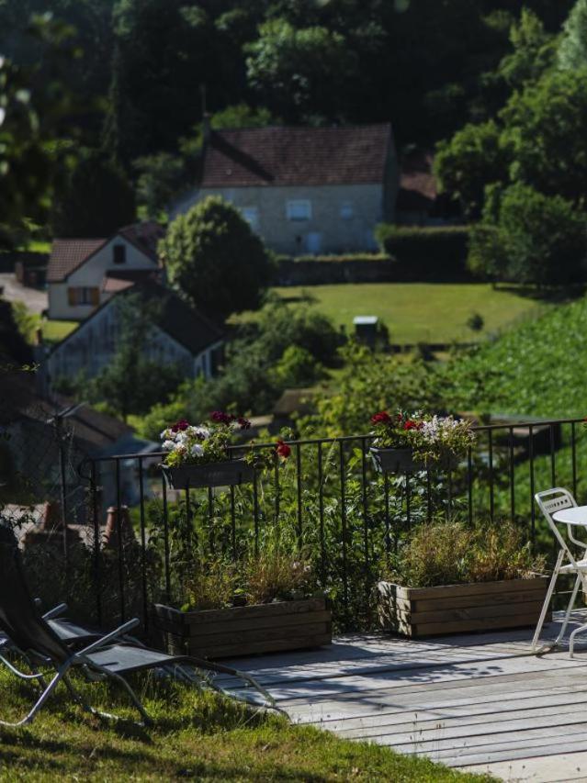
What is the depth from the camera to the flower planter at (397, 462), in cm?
1522.4
